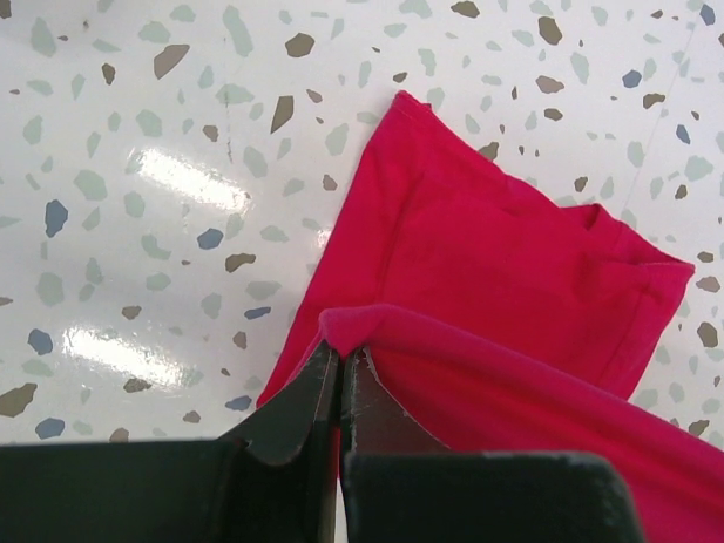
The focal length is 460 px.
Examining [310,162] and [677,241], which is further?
[677,241]

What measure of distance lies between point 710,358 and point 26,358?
46.4cm

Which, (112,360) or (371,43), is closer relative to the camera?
(112,360)

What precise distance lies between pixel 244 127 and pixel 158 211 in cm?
7.4

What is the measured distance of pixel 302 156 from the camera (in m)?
0.291

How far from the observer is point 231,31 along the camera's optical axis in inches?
11.21

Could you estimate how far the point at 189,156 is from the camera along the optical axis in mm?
281

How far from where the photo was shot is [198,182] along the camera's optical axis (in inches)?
11.10

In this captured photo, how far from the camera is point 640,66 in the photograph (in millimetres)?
327

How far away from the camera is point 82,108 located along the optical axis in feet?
0.893

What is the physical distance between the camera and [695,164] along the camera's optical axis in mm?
333

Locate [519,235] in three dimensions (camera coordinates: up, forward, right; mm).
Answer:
(24, 302, 104)

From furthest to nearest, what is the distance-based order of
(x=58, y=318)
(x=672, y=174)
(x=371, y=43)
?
(x=672, y=174)
(x=371, y=43)
(x=58, y=318)

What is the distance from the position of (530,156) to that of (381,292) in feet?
0.464

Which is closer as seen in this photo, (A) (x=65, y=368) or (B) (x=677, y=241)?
(A) (x=65, y=368)

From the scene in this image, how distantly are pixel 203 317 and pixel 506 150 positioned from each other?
0.746 ft

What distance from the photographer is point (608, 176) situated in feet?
1.059

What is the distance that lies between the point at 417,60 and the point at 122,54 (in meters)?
0.183

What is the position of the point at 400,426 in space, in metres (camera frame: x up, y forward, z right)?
(-0.028, 0.081, 0.007)

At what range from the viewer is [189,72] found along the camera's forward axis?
28.1cm

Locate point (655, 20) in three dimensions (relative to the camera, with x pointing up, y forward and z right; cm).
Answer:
(18.3, 32.8, 21.4)

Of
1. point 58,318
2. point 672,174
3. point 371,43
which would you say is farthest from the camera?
point 672,174

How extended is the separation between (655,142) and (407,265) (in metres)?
0.209
